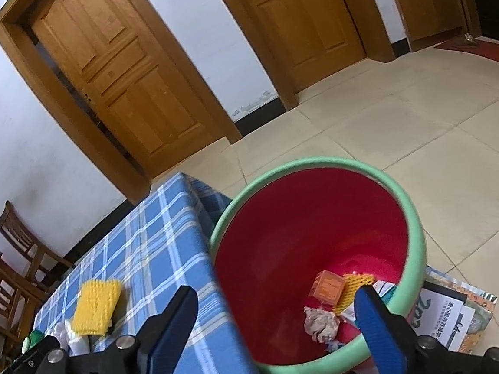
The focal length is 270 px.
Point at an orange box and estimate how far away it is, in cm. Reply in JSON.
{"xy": [328, 285], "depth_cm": 43.0}
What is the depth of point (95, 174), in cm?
162.5
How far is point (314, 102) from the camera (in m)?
1.664
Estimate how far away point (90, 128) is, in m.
1.541
